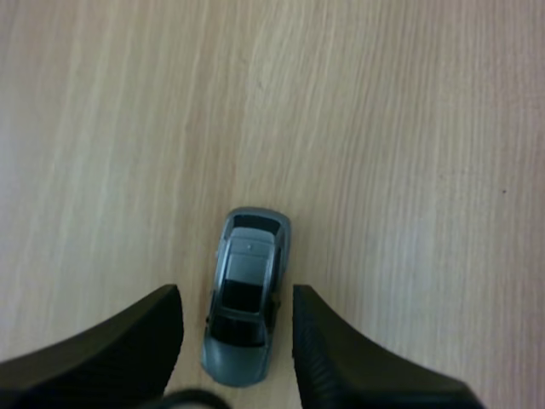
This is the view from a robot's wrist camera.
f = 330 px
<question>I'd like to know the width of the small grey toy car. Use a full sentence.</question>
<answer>Edge to edge, the small grey toy car spans 0.025 m.</answer>
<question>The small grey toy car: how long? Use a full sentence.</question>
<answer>The physical length of the small grey toy car comes to roughly 0.066 m.</answer>
